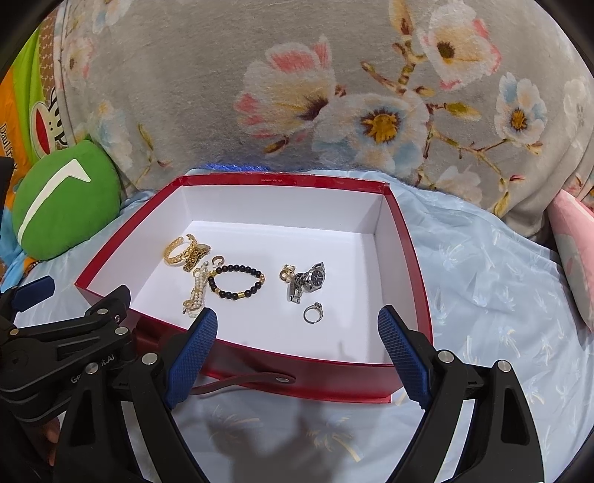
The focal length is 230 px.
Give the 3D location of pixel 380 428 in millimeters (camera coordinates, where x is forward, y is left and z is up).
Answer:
(147, -71, -156)

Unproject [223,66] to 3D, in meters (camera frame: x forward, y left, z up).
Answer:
(0.280, 0.127, 0.307)

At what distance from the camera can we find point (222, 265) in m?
0.303

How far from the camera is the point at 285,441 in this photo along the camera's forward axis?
0.141m

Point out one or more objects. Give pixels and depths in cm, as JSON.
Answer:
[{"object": "red box", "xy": [238, 347], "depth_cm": 13.1}]

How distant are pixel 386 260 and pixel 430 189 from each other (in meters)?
0.274

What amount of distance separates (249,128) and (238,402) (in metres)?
0.418

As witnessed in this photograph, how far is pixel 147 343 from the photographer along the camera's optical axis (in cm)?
15.3

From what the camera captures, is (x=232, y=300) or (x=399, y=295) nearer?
(x=399, y=295)

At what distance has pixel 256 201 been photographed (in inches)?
13.52

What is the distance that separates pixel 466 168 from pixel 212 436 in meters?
0.574

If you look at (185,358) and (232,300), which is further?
(232,300)

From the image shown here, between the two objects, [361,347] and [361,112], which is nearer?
[361,347]

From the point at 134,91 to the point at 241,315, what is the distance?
47.5 centimetres

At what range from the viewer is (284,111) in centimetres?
34.5

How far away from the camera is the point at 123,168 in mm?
419

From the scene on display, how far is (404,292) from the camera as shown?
19.2 cm

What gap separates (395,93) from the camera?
11.38 inches
